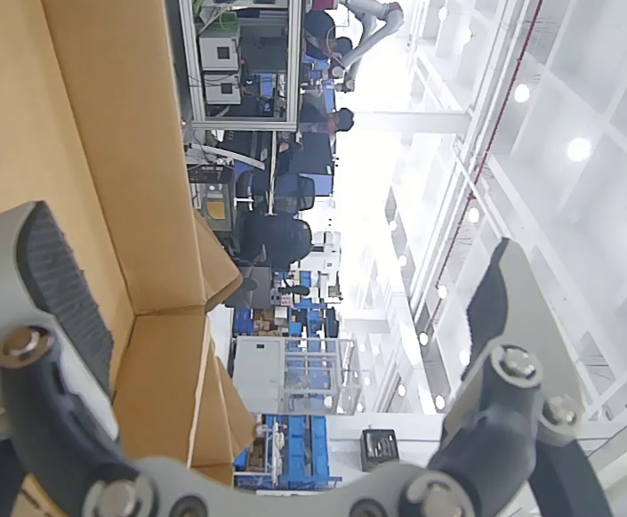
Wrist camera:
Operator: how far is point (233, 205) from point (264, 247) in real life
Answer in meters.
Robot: around 0.69m
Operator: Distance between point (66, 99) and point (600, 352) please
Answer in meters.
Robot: around 3.52m
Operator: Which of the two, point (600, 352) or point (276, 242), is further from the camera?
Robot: point (276, 242)
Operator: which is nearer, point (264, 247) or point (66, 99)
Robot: point (66, 99)
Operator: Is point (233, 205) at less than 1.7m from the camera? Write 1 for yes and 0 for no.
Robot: 0
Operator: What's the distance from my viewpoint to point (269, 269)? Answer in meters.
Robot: around 4.49m
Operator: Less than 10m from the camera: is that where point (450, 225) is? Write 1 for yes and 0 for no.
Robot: 1
